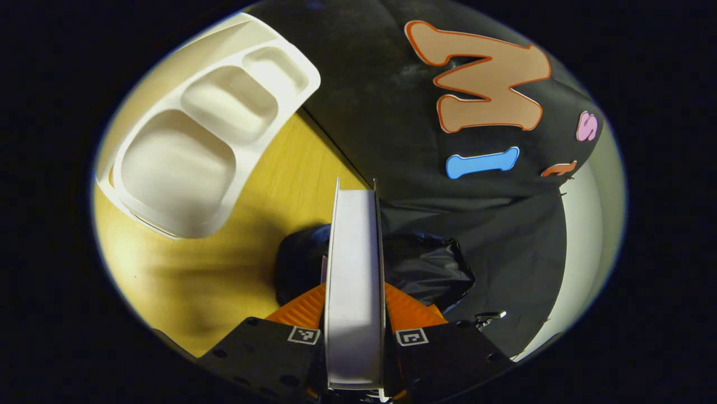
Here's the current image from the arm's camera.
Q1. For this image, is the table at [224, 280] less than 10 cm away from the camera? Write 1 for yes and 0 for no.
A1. 0

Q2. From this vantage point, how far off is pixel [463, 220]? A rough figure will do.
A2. approx. 86 cm

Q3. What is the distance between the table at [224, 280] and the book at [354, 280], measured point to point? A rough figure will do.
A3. approx. 22 cm

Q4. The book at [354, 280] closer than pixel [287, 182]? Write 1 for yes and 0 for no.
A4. 1

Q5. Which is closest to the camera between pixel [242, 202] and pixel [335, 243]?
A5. pixel [335, 243]

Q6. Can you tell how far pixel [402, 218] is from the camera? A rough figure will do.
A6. approx. 84 cm

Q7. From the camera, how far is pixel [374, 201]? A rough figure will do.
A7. approx. 14 cm

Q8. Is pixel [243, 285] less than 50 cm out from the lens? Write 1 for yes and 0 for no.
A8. 1

